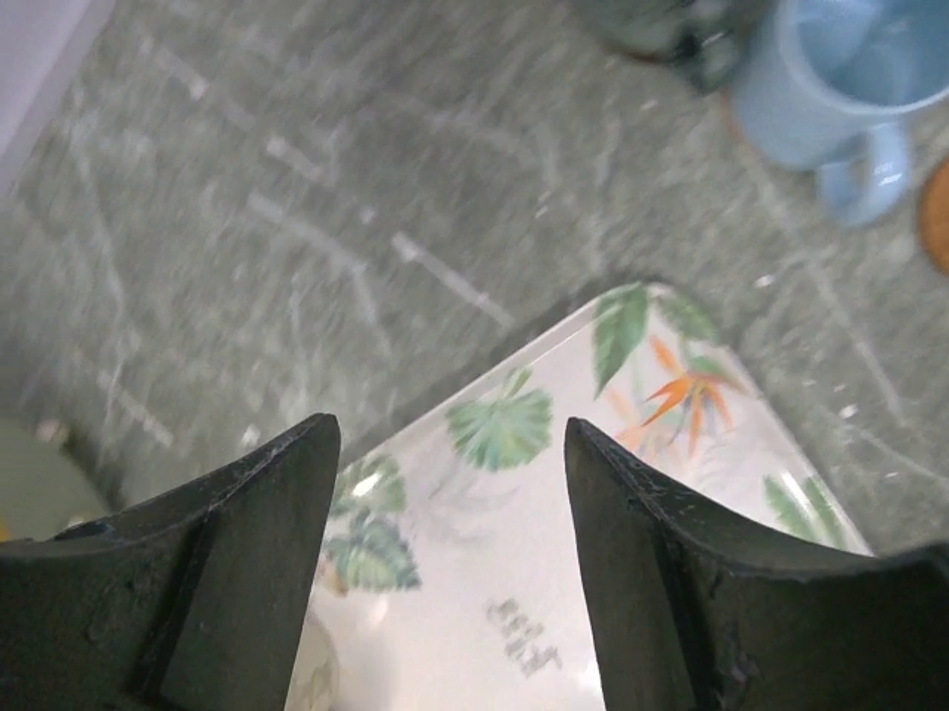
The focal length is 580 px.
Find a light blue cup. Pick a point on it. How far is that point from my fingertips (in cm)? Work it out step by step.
Where the fingertips would meet: pixel (477, 433), depth: about 14.9 cm
Light blue cup: pixel (835, 73), depth: about 33.0 cm
Ahead = object depth - fingertip depth = 33.0 - 14.9 = 18.1 cm
Right of the fingertips: about 20.7 cm
Down from the fingertips: about -18.3 cm
Straight-line distance = sqrt(ahead^2 + right^2 + down^2) = sqrt(18.1^2 + 20.7^2 + (-18.3)^2) = 33.0 cm
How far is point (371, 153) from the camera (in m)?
0.39
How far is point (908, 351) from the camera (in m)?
0.34
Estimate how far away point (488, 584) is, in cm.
39.1
